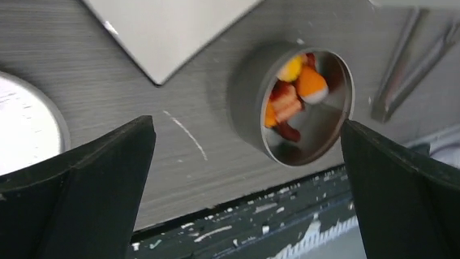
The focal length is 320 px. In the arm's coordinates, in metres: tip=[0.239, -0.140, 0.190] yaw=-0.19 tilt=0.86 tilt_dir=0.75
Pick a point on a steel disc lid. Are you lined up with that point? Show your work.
Steel disc lid: pixel (30, 134)
Going straight down, the gripper lands at: (146, 74)
Gap right in the image ≈ -0.089 m
Gap up in the image ≈ -0.046 m
Image right, in the arm's axes = (cos(yaw), sin(yaw)) = (cos(-0.19), sin(-0.19)) = (0.982, -0.189)
Image up, in the arm's axes = (-sin(yaw), cos(yaw)) = (0.189, 0.982)
Move = gap right * image right + gap up * image up = -0.089 * (0.982, -0.189) + (-0.046) * (0.189, 0.982) = (-0.096, -0.028) m
Goal = tip + move = (0.239, -0.140) + (-0.096, -0.028) = (0.143, -0.168) m
Distance to move = sqrt((-0.096)^2 + (-0.028)^2) = 0.100 m
Lined up (within 0.02 m)? 0.100 >= 0.02, so no
